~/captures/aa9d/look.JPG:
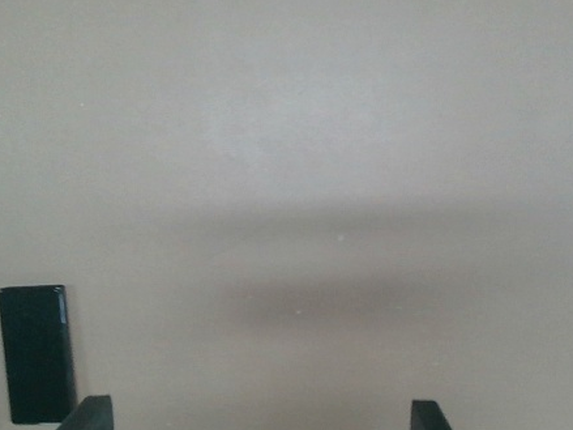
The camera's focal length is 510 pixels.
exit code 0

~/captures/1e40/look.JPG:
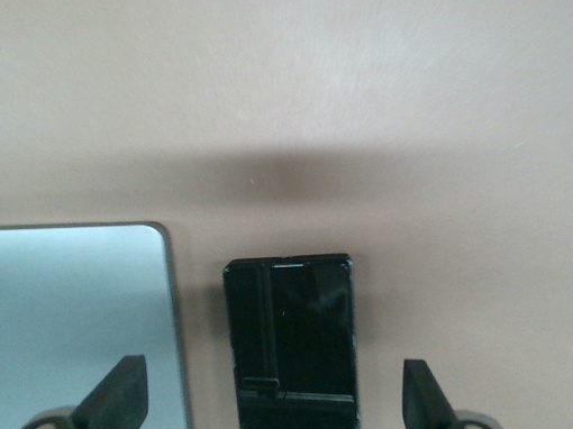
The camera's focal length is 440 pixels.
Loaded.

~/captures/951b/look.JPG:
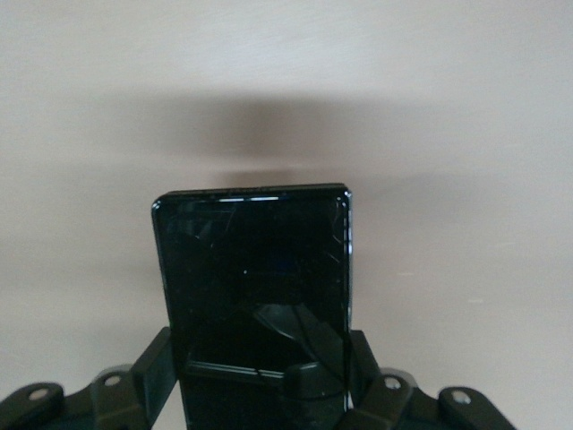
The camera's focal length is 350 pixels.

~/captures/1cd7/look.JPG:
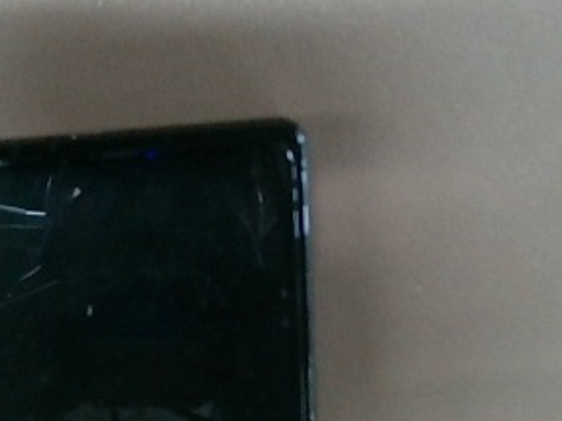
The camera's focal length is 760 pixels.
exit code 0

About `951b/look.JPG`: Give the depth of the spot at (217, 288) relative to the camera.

~129 mm.

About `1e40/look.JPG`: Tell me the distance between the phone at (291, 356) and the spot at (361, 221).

~84 mm.

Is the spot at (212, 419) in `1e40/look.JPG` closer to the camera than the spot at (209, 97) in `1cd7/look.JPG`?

No.

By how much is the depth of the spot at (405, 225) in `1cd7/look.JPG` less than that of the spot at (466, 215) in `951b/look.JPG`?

66 mm.

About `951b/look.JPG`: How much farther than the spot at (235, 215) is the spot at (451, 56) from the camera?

~59 mm.

